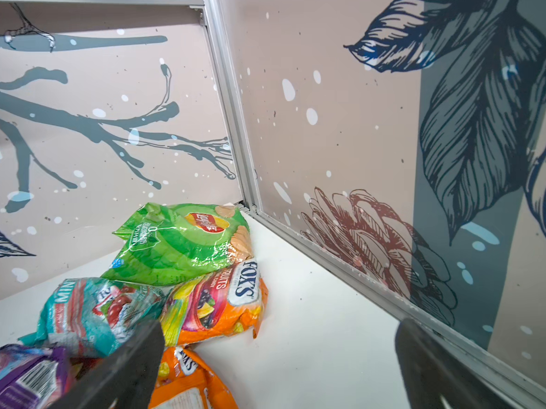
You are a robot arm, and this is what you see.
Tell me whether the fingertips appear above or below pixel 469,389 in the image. Above.
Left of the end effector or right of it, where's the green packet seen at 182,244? left
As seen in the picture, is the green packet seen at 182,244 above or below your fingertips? Above.
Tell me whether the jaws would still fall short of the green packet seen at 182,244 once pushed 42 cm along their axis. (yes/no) No.
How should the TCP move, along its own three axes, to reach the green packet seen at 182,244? 13.3 cm left, 11.6 cm down, 20.3 cm forward.
